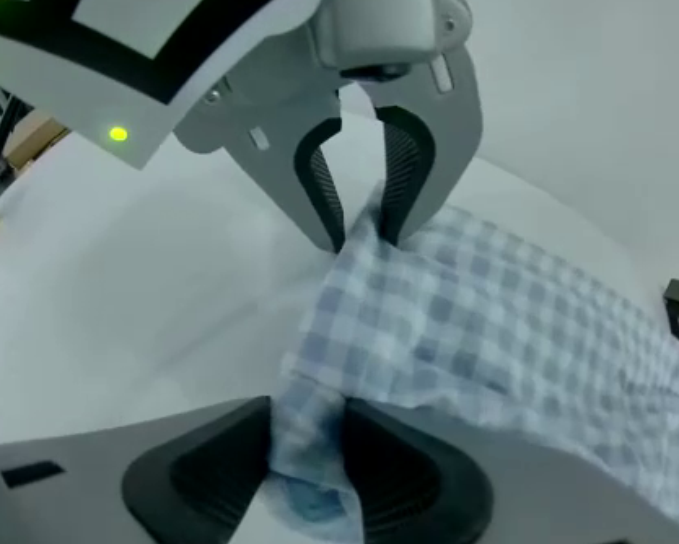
How far off is the surface at (192, 308) from the pants at (512, 346)?
=> That's roughly 19.5 centimeters.
Taking depth into account, what's the distance between the surface at (476, 373) and the surface at (513, 228)?
=> It comes to 14.8 centimeters.
Estimate the distance from the camera to the pants at (512, 346).
=> Around 13.2 centimeters.
Which one is deeper in the image, the surface at (513, 228) or the surface at (192, 308)?
=> the surface at (513, 228)
